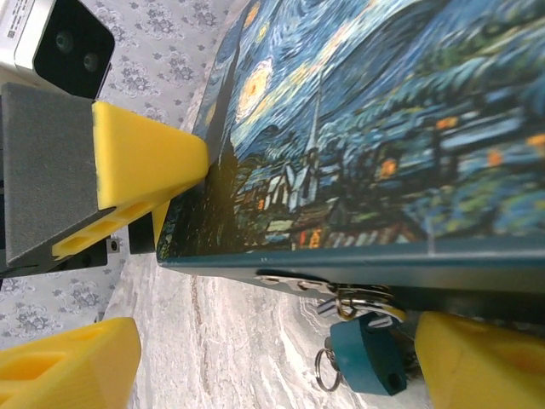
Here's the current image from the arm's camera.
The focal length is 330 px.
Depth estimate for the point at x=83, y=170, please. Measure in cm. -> 9.9 cm.
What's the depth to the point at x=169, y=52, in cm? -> 59.6 cm.
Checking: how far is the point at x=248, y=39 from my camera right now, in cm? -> 13.3 cm.
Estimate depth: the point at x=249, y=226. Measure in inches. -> 3.2 in.
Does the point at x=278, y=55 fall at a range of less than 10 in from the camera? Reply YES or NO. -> YES.
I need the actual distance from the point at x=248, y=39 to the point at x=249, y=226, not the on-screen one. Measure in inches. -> 3.5 in.
